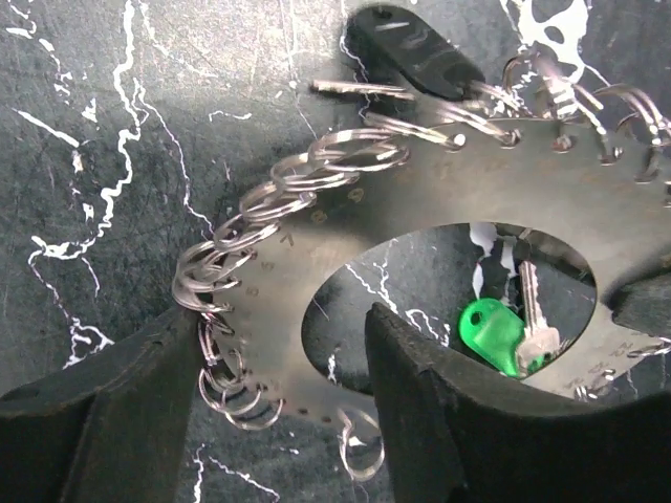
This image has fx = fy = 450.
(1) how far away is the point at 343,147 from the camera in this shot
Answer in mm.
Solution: 107 mm
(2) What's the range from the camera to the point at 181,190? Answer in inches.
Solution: 5.5 in
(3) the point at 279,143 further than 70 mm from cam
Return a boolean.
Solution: true
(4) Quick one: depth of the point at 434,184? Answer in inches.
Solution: 4.3 in
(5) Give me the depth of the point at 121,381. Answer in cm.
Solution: 7.8 cm
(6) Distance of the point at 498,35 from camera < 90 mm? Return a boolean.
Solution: false
